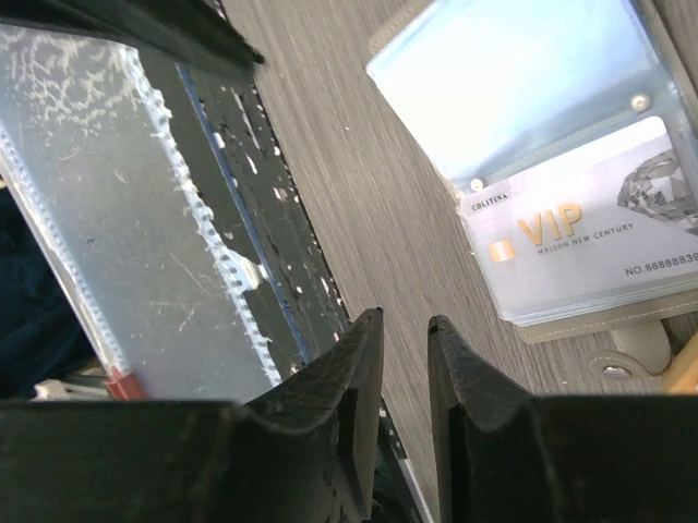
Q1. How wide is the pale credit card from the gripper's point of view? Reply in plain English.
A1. Around 6.1 cm across.

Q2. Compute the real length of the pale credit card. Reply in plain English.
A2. 8.7 cm.

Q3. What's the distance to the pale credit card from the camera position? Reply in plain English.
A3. Looks like 17.8 cm.

